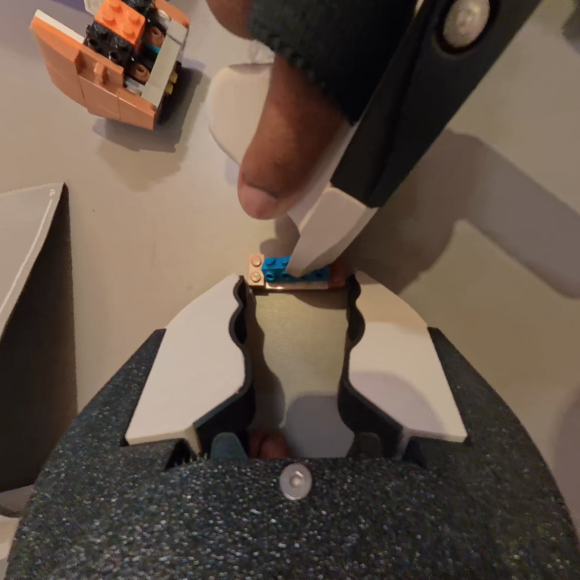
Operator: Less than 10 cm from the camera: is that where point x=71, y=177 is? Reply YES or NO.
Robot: NO
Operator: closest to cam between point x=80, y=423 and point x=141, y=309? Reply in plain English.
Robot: Point x=80, y=423 is closer.
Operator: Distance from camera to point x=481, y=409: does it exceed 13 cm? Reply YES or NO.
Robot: NO
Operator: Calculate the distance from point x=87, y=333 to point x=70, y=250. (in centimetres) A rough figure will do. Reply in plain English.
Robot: That's roughly 5 cm.
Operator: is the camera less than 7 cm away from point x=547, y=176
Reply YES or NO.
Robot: NO
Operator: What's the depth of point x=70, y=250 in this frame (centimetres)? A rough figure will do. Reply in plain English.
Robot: About 16 cm from the camera.
